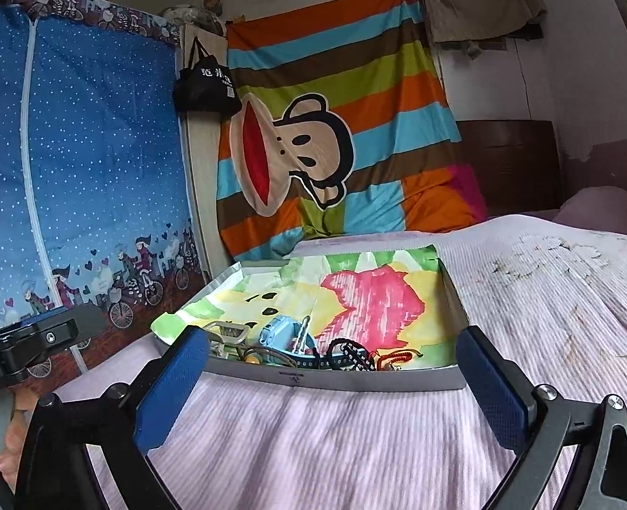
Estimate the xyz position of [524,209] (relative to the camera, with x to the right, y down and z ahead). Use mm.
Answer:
(1171, -247, 1318)

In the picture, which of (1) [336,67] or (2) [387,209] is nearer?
(2) [387,209]

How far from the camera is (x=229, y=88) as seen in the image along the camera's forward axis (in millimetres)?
1236

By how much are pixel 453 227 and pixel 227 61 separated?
61.25 inches

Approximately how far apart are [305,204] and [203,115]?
0.726m

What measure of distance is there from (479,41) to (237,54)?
146.1 cm

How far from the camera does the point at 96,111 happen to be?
2.334 feet

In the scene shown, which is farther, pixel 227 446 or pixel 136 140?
pixel 136 140

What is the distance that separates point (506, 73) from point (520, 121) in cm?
30.4

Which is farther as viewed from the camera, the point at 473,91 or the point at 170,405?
the point at 473,91

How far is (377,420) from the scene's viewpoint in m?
0.208

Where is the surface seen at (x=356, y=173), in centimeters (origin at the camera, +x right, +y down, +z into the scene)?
(21.2, -40.8, 142.9)

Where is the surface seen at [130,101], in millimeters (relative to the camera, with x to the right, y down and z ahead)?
(-714, -576, 853)

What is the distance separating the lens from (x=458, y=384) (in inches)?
8.62

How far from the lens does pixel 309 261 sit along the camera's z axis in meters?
0.484

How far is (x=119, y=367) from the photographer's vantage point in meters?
0.275

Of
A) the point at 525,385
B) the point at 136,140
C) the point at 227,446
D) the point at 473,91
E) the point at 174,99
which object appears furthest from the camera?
the point at 473,91

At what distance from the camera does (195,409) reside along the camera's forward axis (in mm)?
241

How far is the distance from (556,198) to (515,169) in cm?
31.1

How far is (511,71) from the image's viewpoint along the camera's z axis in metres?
1.165

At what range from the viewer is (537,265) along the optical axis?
12.75 inches

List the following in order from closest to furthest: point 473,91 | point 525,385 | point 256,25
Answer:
point 525,385, point 473,91, point 256,25

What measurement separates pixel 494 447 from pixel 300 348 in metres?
0.206
